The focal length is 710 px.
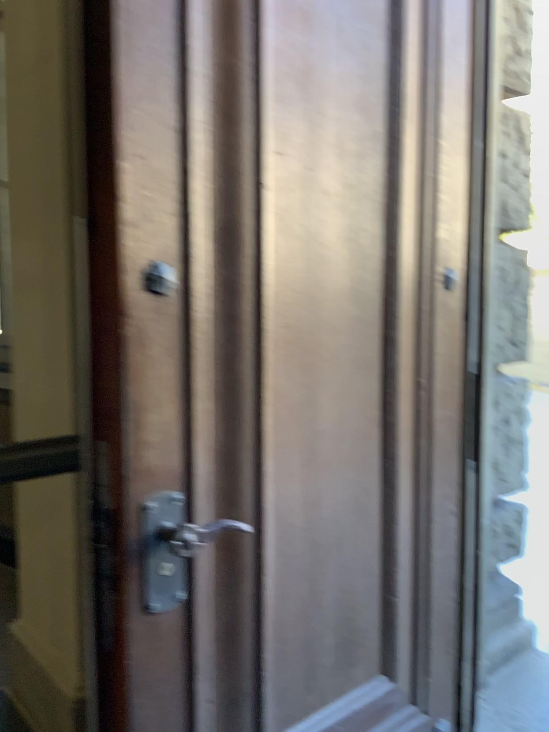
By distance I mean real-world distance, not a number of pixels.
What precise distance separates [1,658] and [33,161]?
2.04 meters

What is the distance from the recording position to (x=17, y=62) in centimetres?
231

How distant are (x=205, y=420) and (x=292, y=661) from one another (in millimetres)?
613

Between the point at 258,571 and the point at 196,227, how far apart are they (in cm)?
71

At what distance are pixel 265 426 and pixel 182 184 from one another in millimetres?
503

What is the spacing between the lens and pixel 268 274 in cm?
142

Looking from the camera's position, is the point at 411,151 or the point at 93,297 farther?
the point at 411,151

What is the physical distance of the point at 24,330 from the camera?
2209mm

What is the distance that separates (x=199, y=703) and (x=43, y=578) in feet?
3.98

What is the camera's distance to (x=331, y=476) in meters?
1.65

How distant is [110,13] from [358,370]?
922 millimetres

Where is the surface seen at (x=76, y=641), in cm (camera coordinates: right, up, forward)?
(-62, -86, 225)

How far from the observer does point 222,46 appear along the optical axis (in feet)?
4.37

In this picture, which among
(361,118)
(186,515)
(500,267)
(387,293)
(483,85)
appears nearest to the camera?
(186,515)

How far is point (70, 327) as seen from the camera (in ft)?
7.09

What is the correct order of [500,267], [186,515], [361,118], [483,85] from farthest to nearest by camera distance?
[500,267] → [483,85] → [361,118] → [186,515]

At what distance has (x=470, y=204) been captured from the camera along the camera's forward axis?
6.49ft

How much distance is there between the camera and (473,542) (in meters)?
2.14

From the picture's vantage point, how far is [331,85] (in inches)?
61.0

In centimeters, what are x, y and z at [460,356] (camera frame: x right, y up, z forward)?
(52, 3, 200)

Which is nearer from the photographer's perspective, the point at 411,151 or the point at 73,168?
the point at 411,151

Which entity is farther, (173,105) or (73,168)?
(73,168)

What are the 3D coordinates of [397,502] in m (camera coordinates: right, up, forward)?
(0.31, -0.35, 1.83)
